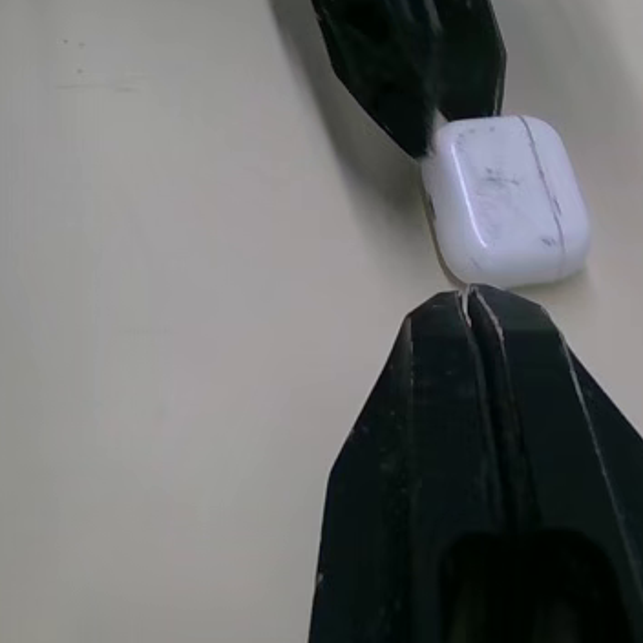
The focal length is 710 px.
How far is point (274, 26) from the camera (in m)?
0.24
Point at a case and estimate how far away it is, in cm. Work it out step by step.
Pixel: (505, 198)
Endpoints: (488, 117), (524, 285)
Apparent span = √((524 − 488)² + (285 − 117)²) = 172 px
Actual span ≈ 5.1 cm
Depth = focal length × actual span ÷ apparent span = 710 × 5.1 ÷ 172 = 21.1 cm
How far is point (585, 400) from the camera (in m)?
0.07
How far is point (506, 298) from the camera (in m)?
0.09
